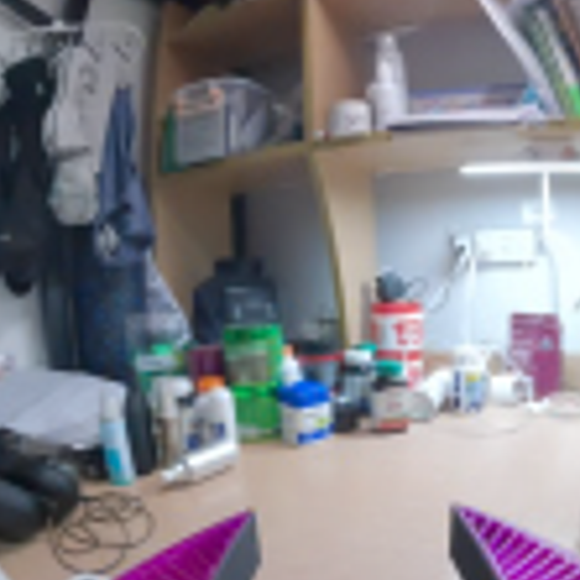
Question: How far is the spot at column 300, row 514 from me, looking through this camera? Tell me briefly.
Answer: Maybe 43.9 cm.

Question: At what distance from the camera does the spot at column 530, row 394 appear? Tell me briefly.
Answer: About 73.5 cm from the camera.

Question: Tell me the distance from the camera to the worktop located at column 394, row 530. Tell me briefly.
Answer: I'd say 38.6 cm.

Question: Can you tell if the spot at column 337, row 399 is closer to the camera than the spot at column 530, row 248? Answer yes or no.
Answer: yes

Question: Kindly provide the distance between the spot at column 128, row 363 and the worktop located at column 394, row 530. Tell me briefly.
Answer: It's about 52.3 cm.

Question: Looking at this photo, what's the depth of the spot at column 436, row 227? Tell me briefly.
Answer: Around 100.1 cm.

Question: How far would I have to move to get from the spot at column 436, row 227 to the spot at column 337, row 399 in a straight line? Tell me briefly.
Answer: 50.4 cm or so.

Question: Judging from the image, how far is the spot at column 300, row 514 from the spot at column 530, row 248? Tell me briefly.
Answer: It's about 77.2 cm.

